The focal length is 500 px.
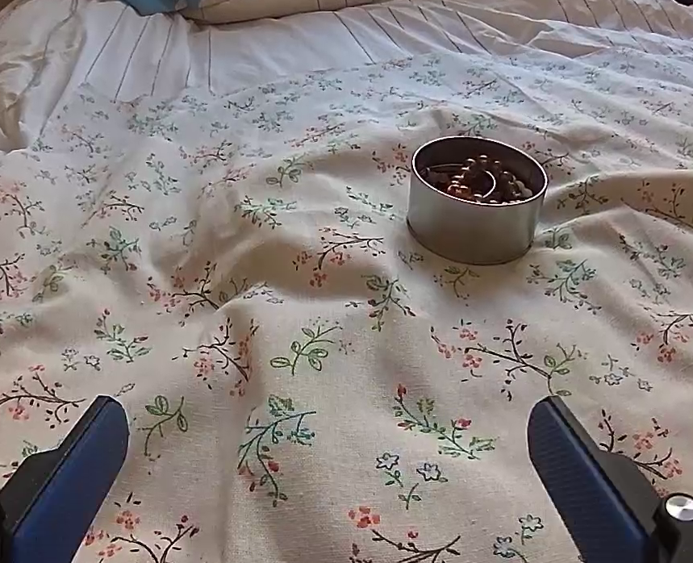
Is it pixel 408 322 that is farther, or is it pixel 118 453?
pixel 408 322

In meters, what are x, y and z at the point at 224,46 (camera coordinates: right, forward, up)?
(-0.208, 0.772, 0.405)

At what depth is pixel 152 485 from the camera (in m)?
0.205

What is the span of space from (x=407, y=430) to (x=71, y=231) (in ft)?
1.090

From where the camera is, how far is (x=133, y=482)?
20.5cm

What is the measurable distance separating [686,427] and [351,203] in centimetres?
26.7

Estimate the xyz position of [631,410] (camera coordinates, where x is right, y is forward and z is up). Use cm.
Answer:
(13.7, 20.6, -6.3)

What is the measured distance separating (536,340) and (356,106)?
1.180 ft

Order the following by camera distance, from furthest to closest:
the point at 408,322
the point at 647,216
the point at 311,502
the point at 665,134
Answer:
the point at 665,134
the point at 647,216
the point at 408,322
the point at 311,502

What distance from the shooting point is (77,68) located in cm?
60.3

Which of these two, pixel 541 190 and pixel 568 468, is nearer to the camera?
pixel 568 468

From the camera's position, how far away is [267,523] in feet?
0.576

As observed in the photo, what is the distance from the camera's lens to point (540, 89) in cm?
50.9

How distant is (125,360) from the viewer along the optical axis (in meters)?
0.279

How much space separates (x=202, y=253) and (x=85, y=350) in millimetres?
114

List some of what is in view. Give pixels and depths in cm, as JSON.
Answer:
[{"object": "round silver tin", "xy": [474, 222], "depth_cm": 31.8}]

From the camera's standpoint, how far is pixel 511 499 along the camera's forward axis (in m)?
0.179

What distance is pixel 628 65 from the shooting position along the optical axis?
1.935 ft
